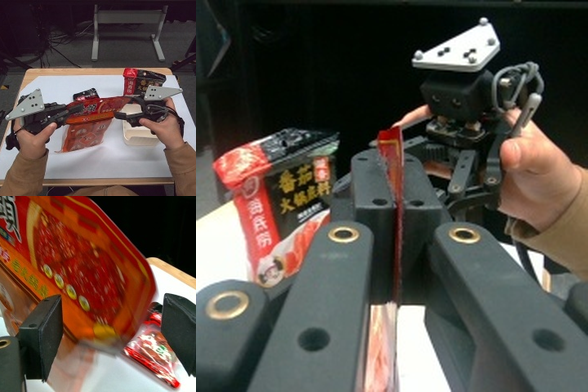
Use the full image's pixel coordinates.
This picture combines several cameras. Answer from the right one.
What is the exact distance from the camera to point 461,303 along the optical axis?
0.219 feet

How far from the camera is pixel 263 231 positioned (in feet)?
1.288

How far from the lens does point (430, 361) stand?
1.250 ft

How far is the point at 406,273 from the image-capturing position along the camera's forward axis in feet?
0.297

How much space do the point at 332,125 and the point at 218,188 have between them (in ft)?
2.168

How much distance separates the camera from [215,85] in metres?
1.357

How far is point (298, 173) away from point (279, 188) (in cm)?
3.0

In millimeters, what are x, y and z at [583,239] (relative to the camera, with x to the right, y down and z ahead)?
(166, 38, 325)

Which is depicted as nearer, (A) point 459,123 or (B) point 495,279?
(B) point 495,279

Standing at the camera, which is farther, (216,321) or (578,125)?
(578,125)

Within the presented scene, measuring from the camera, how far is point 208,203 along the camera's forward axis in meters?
1.940

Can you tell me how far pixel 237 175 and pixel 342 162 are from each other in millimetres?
1057

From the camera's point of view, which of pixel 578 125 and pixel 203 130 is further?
pixel 203 130

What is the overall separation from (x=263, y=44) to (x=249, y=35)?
0.067 m

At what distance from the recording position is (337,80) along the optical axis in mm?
1273

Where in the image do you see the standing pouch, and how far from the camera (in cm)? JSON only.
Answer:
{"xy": [283, 203], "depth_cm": 40.5}

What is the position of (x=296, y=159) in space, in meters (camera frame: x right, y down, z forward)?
(-0.109, -0.042, 0.393)

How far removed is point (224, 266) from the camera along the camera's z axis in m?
0.500
